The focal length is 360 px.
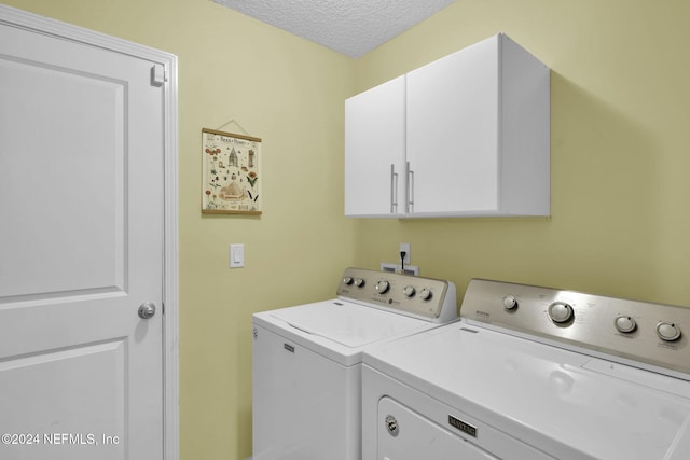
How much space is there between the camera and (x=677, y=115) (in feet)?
3.90

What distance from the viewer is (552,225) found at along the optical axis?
1.49 m

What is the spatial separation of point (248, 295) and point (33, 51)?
1363mm

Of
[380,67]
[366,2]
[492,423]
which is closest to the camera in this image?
[492,423]

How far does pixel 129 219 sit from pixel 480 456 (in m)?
1.57

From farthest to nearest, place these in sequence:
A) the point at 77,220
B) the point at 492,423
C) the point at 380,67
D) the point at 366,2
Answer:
the point at 380,67 → the point at 366,2 → the point at 77,220 → the point at 492,423

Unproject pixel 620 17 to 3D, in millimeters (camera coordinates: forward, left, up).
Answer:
(1302, -1004, 774)

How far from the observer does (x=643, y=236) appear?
125cm

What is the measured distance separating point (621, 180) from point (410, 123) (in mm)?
821

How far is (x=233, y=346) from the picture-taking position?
189 centimetres

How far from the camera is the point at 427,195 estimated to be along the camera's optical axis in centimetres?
150

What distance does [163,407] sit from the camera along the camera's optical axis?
1659 millimetres

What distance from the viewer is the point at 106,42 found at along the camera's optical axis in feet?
4.93

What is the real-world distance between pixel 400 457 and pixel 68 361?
53.3 inches

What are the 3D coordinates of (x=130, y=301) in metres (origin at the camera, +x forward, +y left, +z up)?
(1.58, 0.95, -0.31)

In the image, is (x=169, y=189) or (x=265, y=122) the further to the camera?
(x=265, y=122)

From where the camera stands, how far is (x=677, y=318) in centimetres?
103

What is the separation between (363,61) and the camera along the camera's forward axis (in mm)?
2359

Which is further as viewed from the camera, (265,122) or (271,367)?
(265,122)

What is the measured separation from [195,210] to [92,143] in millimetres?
495

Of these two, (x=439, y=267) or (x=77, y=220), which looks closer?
(x=77, y=220)

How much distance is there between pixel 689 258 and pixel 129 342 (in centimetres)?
215

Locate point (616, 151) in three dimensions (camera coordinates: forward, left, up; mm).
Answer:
(1317, -1000, 290)
